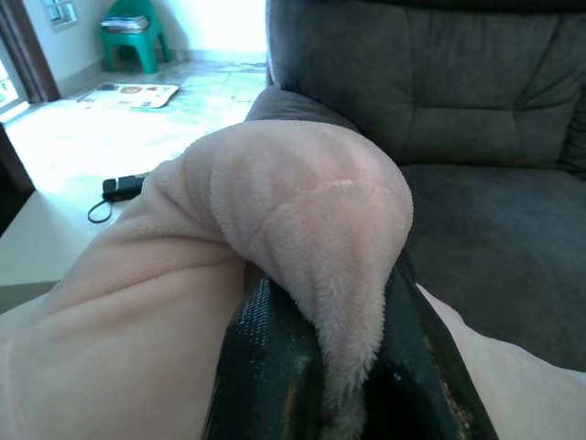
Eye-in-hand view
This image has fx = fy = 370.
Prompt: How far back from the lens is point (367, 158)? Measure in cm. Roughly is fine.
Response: roughly 7 centimeters

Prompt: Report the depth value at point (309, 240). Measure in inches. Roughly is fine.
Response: roughly 2 inches

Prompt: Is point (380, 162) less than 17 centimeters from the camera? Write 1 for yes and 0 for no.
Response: 1

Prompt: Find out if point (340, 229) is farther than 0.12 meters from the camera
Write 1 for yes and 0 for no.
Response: 0

